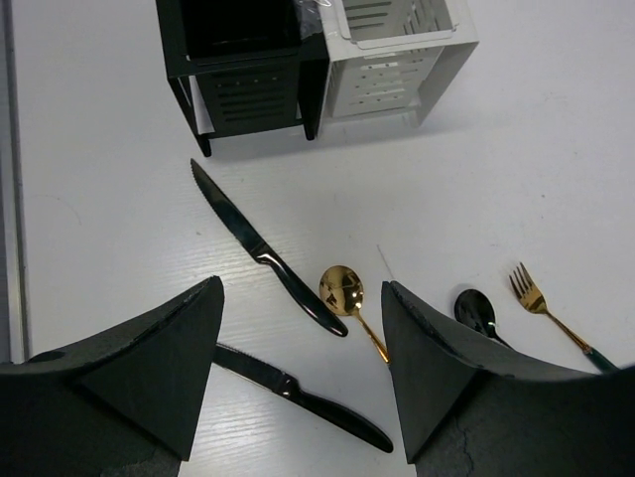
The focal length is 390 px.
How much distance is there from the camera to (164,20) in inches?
9.89

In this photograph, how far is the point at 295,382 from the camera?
342 millimetres

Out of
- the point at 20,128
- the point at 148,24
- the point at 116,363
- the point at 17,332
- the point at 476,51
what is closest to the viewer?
the point at 116,363

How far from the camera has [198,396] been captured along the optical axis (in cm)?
12.3

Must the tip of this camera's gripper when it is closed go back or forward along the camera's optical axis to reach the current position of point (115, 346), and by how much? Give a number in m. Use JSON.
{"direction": "back", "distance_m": 0.068}

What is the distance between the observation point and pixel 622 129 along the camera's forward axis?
416 millimetres

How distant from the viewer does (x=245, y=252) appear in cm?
36.0

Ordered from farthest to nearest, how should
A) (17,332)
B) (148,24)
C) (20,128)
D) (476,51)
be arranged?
(476,51) > (148,24) > (20,128) > (17,332)

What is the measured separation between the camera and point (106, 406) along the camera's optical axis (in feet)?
0.226

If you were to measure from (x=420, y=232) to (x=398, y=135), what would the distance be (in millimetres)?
101

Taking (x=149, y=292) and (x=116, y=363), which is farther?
(x=149, y=292)

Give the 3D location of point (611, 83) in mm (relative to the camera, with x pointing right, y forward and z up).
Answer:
(327, 425, 174)

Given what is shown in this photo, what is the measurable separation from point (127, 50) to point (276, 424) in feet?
1.267

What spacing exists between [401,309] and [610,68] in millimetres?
484

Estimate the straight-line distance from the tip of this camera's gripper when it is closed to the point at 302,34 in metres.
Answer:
0.189

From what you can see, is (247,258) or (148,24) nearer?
(247,258)

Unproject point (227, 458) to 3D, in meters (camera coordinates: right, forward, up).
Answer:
(-0.075, 0.328, -0.185)

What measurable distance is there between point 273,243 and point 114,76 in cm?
23.0

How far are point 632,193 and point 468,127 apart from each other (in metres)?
0.187

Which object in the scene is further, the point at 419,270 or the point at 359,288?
the point at 419,270

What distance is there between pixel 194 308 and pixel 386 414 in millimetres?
284

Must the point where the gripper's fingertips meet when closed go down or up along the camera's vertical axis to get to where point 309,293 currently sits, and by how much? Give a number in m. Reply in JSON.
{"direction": "down", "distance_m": 0.030}

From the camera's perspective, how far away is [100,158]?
1.195 ft

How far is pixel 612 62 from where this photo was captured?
430 millimetres

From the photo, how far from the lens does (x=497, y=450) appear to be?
0.199 feet

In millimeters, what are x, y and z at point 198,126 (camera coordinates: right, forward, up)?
(-106, 351, 104)

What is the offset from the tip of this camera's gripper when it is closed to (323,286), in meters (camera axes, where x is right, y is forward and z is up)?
(0.013, 0.194, -0.023)
